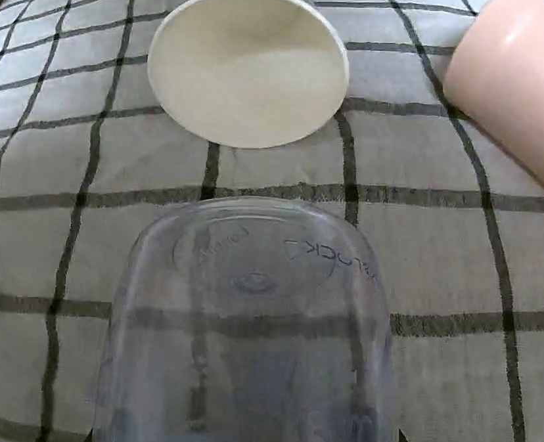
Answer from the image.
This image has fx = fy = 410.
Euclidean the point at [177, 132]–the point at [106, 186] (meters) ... 0.040
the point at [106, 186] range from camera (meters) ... 0.166
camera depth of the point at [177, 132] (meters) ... 0.178
